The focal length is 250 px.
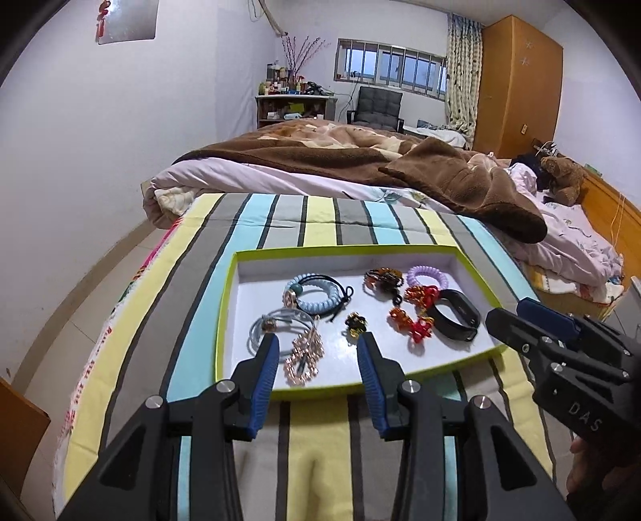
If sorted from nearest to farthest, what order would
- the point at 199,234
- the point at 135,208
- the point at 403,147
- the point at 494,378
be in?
1. the point at 494,378
2. the point at 199,234
3. the point at 403,147
4. the point at 135,208

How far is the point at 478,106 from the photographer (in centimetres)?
160.5

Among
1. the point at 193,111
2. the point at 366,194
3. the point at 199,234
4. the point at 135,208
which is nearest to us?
the point at 199,234

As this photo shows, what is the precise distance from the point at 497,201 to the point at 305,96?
2161 millimetres

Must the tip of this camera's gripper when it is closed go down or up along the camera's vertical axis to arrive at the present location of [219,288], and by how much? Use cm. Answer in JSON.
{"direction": "up", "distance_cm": 2.1}

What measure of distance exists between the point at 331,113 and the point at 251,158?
2.042 meters

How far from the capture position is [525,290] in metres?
0.276

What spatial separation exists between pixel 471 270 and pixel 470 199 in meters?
0.428

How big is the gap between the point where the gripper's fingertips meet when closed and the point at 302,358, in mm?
71

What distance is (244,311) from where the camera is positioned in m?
0.232

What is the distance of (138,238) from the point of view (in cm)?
113.4

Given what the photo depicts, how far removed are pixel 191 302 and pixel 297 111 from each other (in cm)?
257.2

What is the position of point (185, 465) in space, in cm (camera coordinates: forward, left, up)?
(11.9, 9.5, -13.7)

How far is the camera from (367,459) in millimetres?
139

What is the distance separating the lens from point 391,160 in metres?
0.764

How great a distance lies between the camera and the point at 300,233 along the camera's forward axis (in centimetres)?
34.3

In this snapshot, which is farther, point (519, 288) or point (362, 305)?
point (519, 288)

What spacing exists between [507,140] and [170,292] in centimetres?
226.8

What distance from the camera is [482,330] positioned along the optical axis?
8.98 inches

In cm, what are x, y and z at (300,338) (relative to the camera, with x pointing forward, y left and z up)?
(20.4, 1.3, -5.2)

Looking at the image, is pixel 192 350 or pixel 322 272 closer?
pixel 192 350

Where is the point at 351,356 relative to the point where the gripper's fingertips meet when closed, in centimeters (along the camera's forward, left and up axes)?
(7.2, -3.0, -3.5)

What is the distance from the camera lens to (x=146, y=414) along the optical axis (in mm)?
55

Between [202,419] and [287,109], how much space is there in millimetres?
2749

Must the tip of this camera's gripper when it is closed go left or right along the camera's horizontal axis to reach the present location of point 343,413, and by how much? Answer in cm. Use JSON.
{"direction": "right", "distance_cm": 2.1}

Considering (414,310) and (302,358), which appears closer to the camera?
(302,358)

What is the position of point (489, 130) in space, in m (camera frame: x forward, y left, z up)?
(1.479, -1.518, 1.276)
